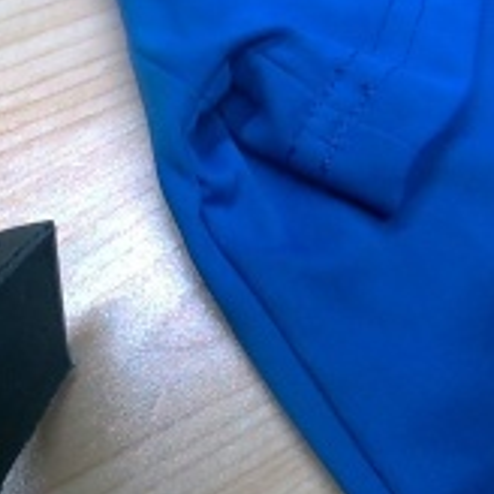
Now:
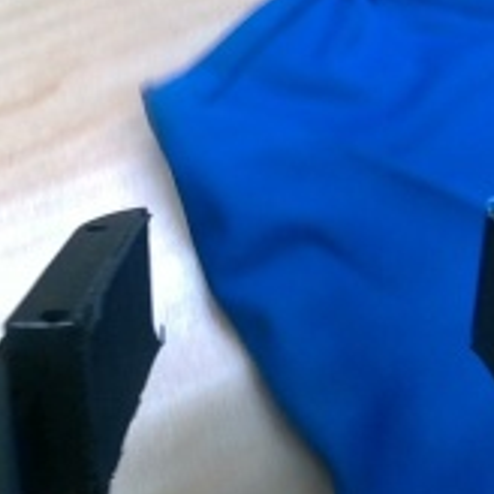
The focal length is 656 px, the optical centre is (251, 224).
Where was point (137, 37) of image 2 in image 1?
out of view
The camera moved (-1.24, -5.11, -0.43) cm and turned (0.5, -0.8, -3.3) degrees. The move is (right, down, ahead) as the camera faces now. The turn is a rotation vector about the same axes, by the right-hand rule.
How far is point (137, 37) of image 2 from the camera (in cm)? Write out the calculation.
Match in image 1: out of view, so can't triangulate
Estimated depth ≈ 17.4 cm
